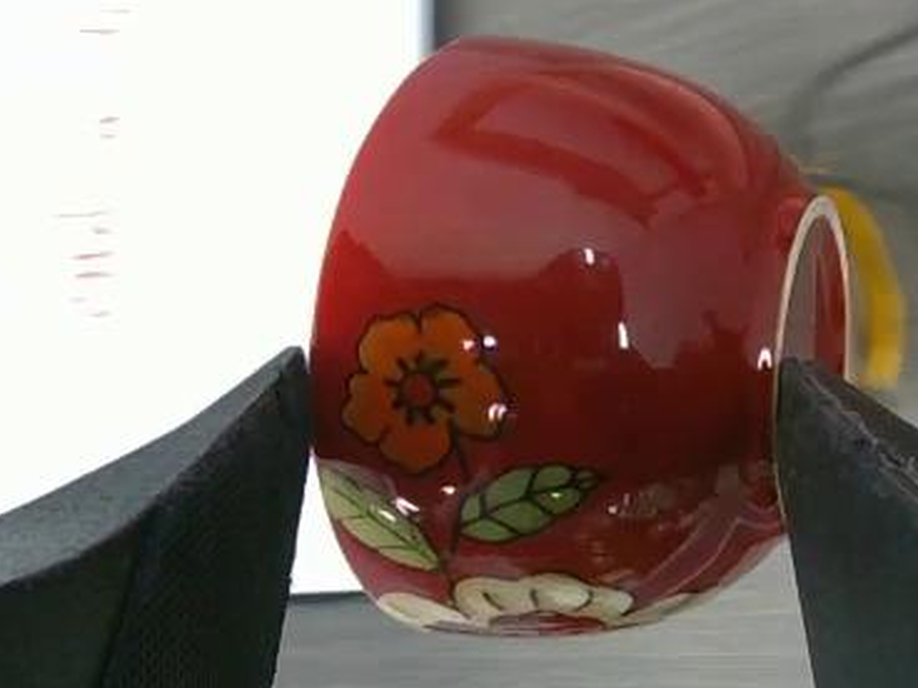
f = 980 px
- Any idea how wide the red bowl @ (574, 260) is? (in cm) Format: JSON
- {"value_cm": 6.4}
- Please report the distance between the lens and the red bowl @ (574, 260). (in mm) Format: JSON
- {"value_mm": 128}
